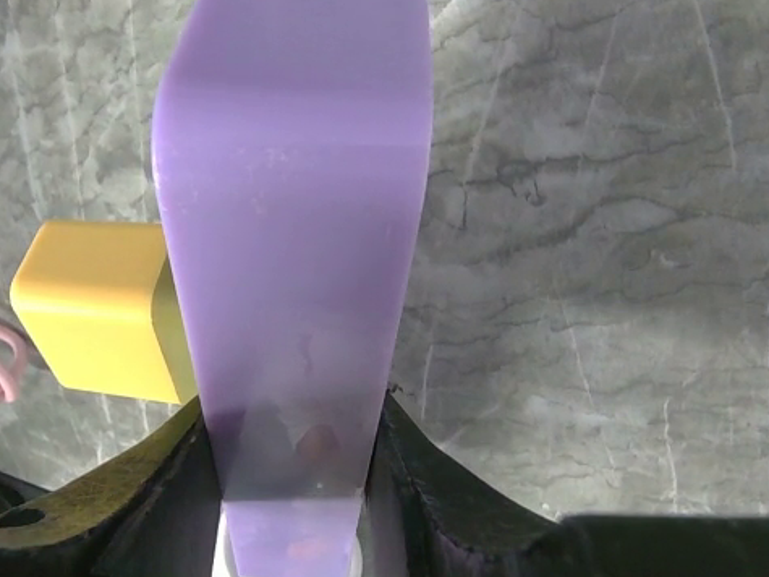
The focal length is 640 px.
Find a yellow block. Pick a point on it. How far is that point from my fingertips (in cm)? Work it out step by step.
Where the fingertips would meet: at (293, 401), depth ≈ 14.9 cm
Yellow block: at (94, 300), depth ≈ 13.0 cm
Ahead = object depth - fingertip depth = 13.0 - 14.9 = -1.9 cm
Right of the fingertips ≈ -4.0 cm
Down from the fingertips ≈ -2.3 cm
Distance = √(ahead² + right² + down²) = √((-1.9)² + (-4.0)² + (-2.3)²) = 5.0 cm
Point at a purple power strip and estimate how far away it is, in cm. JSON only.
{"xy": [292, 119], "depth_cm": 6.9}
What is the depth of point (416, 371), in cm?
20.3
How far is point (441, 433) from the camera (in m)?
0.211
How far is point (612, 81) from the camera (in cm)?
13.4
